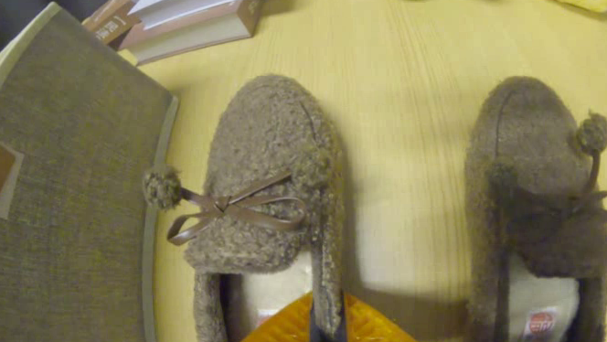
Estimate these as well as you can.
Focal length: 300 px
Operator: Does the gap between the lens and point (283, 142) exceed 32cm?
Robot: No
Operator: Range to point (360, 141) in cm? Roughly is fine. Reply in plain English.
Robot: In camera coordinates, point (360, 141) has a depth of 22cm.
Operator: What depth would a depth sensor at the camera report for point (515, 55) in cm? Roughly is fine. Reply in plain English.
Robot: Along the camera's viewing axis, point (515, 55) is 21cm out.
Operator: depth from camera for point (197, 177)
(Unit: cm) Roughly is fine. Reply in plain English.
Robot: The camera's distance to point (197, 177) comes out to 23cm.
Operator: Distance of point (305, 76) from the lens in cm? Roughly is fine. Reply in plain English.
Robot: By my estimate, point (305, 76) is 26cm from the camera.
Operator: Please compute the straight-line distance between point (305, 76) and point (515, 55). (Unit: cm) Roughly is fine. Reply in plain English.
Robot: The vector from point (305, 76) to point (515, 55) has a length of 20cm.
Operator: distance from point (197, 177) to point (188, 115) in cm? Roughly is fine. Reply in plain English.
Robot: Point (188, 115) lies at a distance from point (197, 177) of about 8cm.
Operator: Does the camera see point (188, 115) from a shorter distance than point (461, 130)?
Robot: No
